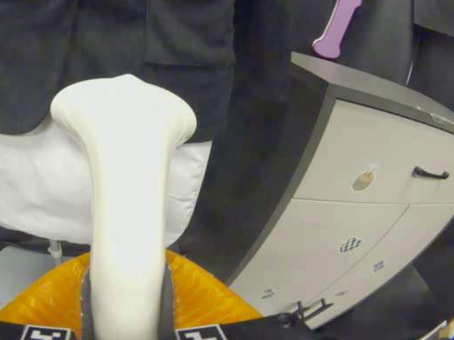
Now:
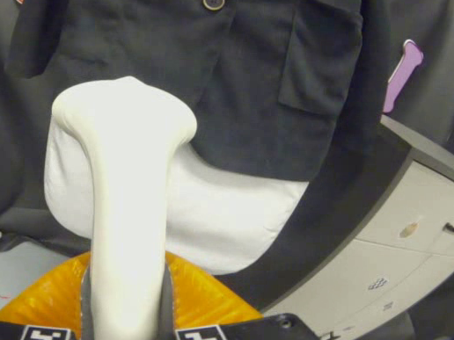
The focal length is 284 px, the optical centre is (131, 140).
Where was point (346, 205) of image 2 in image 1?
[276, 161]
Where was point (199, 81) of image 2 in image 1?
[58, 59]
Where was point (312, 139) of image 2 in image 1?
[198, 93]
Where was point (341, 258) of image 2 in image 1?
[289, 220]
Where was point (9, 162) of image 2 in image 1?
out of view
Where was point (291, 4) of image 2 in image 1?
out of view
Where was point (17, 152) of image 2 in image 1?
out of view
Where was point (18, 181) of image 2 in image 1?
out of view
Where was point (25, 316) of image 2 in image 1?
on the gripper
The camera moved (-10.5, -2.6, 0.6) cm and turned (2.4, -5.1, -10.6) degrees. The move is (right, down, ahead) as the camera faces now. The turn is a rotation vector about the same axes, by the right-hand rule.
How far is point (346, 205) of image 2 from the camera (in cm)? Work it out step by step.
In image 1: (276, 161)
Lens distortion: too large to triangulate
Depth: about 32.0 cm
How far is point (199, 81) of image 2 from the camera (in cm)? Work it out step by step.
In image 1: (58, 59)
Lens distortion: too large to triangulate
Depth: about 28.4 cm
